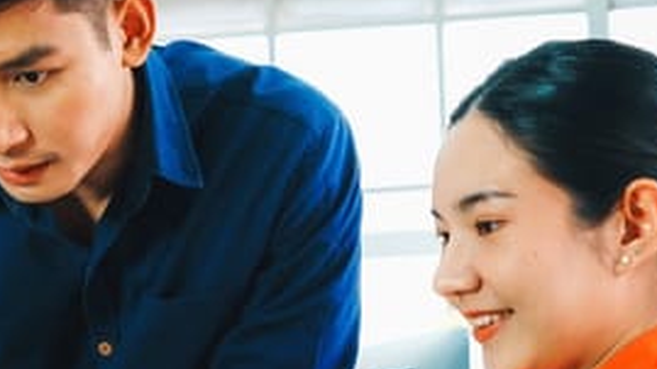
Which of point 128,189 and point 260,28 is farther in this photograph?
point 260,28

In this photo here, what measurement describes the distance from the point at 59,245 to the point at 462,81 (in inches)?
188

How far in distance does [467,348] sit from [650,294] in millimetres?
314

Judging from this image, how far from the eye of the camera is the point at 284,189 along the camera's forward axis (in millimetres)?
1768

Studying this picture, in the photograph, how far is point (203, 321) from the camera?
5.77 feet

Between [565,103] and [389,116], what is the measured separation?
501cm

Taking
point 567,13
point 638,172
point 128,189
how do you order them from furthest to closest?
point 567,13 → point 128,189 → point 638,172

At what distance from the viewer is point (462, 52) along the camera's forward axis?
6.53 m

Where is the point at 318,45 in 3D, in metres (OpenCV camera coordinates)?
(-0.03, -0.45, 6.60)

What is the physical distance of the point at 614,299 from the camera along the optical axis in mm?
1449

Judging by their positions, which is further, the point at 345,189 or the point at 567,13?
the point at 567,13

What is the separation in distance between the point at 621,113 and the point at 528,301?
0.15m

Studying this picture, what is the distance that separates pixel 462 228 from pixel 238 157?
1.24 ft

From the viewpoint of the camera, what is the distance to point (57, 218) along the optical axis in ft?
5.89

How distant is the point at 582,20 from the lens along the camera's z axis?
650 centimetres

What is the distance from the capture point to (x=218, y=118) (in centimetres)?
183

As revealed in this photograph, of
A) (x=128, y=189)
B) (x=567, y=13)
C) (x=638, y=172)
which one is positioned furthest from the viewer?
(x=567, y=13)

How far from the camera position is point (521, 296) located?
1.44m

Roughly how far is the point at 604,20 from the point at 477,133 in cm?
502

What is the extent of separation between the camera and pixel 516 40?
21.4ft

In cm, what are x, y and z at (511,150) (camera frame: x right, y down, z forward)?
(13, -2, 147)

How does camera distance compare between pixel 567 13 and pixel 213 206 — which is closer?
pixel 213 206

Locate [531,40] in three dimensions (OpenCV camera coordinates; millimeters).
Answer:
(634, -451, 6505)
